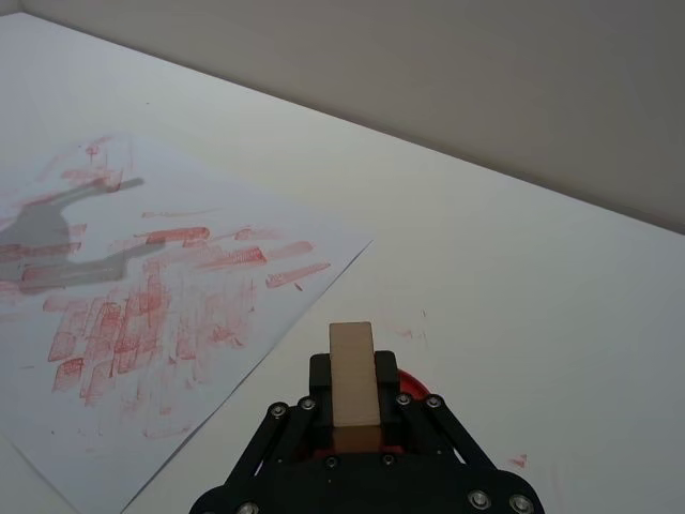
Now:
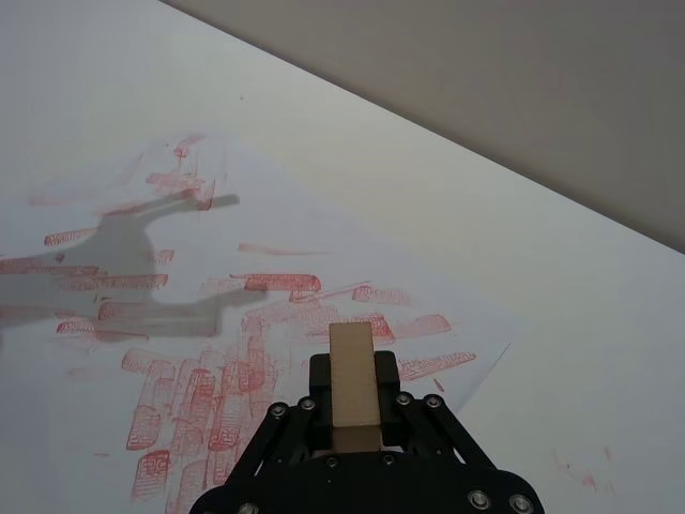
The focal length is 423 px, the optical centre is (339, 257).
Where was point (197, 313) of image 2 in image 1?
[105, 265]
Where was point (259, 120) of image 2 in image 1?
[161, 118]
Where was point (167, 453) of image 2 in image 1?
[81, 359]
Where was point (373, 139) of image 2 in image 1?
[260, 121]
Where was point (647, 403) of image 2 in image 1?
[462, 279]
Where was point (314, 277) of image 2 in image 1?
[204, 228]
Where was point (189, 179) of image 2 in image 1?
[100, 170]
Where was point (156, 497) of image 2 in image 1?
[73, 387]
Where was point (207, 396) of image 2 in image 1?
[113, 319]
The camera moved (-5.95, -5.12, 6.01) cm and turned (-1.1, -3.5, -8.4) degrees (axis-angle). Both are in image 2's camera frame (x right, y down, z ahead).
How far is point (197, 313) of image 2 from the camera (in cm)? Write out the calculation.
Match in image 1: (105, 265)
Lens distortion: small
With the camera's turn undone = (105, 265) rotated by (1.1, 3.5, 8.4) degrees = (139, 225)
Shift in y = 225 − 313 = -88 px
Pixels from centre = 225 − 257 = -32 px
Depth = (focal length × move down − pixels from centre × move ahead) ÷ shift = (423 × (-5.12) − (-32) × 6.01) ÷ (-88) = (-2165.76 − (-192.32)) ÷ (-88) = -1973.44 ÷ (-88) = 22.4 cm
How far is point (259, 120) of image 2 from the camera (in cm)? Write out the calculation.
Match in image 1: (161, 118)
Lens distortion: small
With the camera's turn undone = (161, 118) rotated by (1.1, 3.5, 8.4) degrees = (212, 90)
Shift in x = 212 − 259 = -47 px
Pixels from centre = 212 − 339 = -127 px
Depth = (focal length × move right − pixels from centre × move ahead) ÷ shift = (423 × (-5.95) − (-127) × 6.01) ÷ (-47) = (-2516.85 − (-763.27)) ÷ (-47) = -1753.58 ÷ (-47) = 37.3 cm
